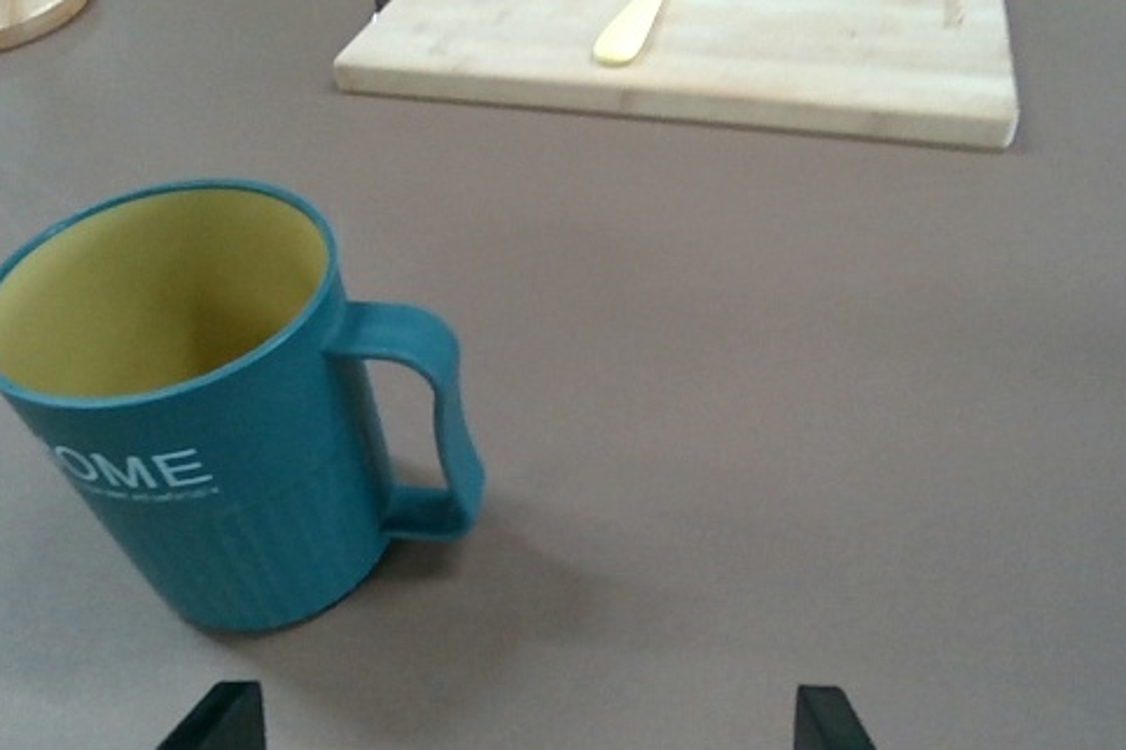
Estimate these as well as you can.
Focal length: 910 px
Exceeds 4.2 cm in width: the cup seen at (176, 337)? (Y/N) Y
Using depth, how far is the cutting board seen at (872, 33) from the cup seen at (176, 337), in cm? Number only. 36.5
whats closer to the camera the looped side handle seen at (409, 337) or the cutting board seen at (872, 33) looped side handle
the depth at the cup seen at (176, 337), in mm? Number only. 260
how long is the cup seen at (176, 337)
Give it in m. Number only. 0.120
